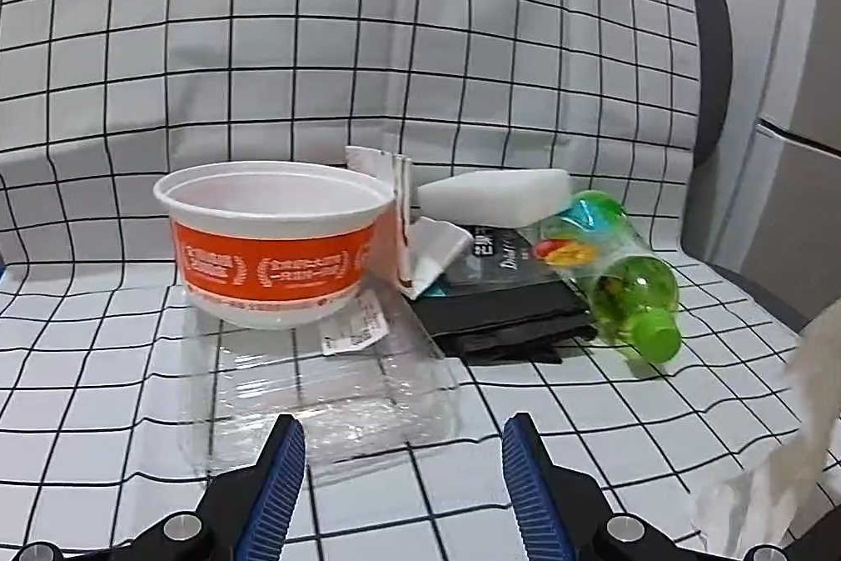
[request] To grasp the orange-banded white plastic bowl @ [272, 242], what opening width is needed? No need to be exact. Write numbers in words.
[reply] Eleven centimetres
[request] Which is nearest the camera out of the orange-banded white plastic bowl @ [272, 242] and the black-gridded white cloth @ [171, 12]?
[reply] The orange-banded white plastic bowl
